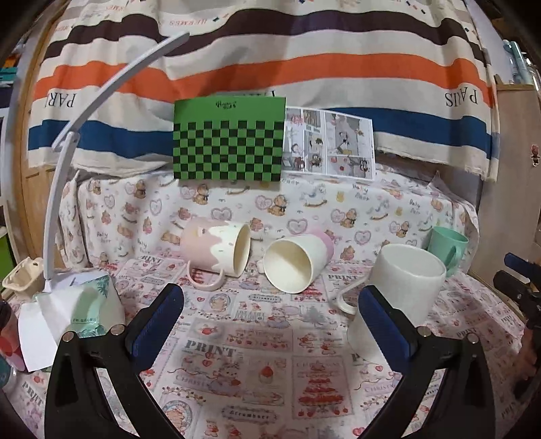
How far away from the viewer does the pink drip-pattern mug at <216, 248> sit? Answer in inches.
10.9 in

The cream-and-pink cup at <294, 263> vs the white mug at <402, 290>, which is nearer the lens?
the white mug

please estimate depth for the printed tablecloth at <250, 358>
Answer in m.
0.177 m

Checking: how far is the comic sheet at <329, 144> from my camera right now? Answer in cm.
41.4 cm

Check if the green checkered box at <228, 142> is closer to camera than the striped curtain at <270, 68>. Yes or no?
yes

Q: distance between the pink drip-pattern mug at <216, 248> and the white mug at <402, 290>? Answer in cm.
22.8 cm

